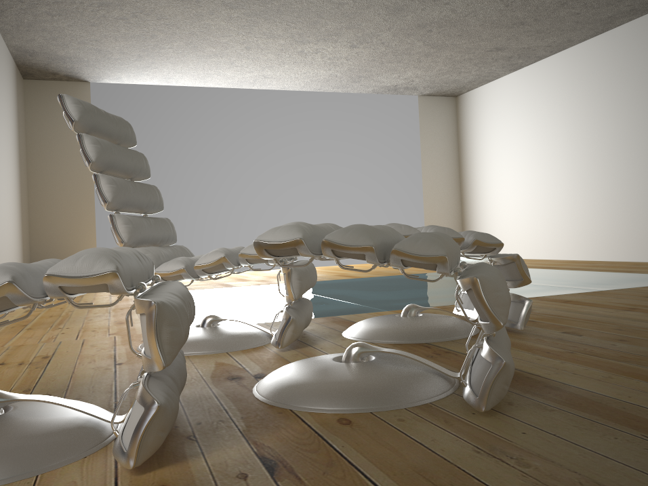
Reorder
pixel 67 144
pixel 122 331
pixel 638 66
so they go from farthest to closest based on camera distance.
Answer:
1. pixel 67 144
2. pixel 638 66
3. pixel 122 331

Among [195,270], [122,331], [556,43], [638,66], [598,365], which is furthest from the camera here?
[556,43]

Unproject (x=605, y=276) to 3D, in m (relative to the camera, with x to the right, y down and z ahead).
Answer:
(2.16, 0.25, 4.61)

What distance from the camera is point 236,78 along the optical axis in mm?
7478

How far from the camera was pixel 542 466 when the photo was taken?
3.30 feet

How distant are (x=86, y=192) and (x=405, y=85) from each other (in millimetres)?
4423

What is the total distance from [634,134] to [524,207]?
187 cm

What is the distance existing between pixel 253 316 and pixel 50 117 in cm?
531

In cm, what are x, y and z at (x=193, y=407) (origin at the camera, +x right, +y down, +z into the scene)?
(-32, 40, 147)

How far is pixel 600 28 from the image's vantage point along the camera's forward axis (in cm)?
623

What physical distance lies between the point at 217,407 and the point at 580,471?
2.70 ft

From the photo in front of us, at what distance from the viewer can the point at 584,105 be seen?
21.9 feet

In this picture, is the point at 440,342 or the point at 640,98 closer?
the point at 440,342

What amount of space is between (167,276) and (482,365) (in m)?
1.25

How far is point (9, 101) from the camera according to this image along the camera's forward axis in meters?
6.00

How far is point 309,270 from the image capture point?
2.36 metres

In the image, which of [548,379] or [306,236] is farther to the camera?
[548,379]

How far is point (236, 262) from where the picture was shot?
7.35 ft

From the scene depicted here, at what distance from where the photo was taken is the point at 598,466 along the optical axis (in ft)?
3.26

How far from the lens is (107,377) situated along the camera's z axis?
73.1 inches

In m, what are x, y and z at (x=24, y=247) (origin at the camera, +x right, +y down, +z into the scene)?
(-3.31, 0.04, 6.65)

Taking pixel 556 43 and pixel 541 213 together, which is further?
pixel 541 213

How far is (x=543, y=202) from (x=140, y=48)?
16.4ft
